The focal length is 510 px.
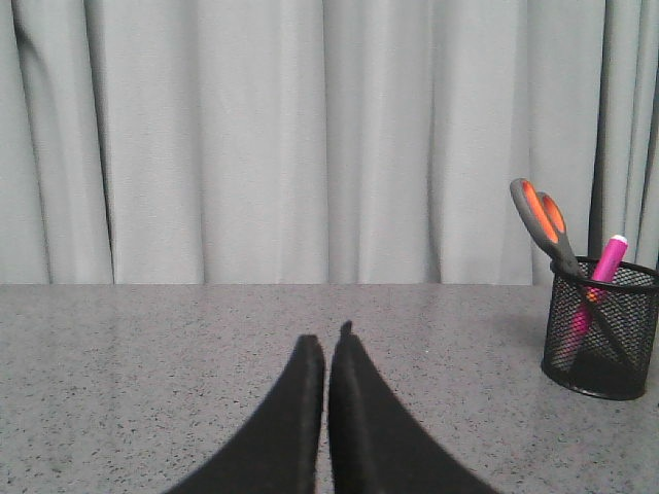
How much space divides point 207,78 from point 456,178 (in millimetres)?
335

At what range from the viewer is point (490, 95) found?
62.7 cm

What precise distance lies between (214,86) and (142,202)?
163 millimetres

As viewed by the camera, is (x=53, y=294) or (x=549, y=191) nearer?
(x=53, y=294)

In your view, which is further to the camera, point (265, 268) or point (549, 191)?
point (549, 191)

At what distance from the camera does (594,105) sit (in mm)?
685

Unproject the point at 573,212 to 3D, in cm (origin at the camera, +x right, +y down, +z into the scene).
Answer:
(34.4, -2.0, 72.5)

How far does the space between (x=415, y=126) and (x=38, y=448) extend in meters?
0.505

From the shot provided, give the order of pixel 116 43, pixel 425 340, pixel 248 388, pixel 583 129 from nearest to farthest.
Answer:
1. pixel 248 388
2. pixel 425 340
3. pixel 116 43
4. pixel 583 129

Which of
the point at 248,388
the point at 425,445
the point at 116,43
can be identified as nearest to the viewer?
the point at 425,445

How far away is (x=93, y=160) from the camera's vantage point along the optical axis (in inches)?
22.92

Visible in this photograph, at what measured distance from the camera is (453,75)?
25.03 inches

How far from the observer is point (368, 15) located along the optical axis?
601 millimetres

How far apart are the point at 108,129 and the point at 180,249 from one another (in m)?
0.159

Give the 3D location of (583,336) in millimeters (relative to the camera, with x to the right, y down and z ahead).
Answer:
(203, 88, 411)

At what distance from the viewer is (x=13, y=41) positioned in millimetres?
547

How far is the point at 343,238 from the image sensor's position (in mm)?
672

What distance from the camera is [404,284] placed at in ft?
2.215

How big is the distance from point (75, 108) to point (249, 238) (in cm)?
24.4

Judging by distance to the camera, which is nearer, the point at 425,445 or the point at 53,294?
the point at 425,445

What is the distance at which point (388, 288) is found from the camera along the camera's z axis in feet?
2.140

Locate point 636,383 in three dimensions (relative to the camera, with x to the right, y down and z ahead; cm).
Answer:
(24.5, 12.5, 40.9)

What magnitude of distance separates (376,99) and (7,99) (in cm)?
40.9
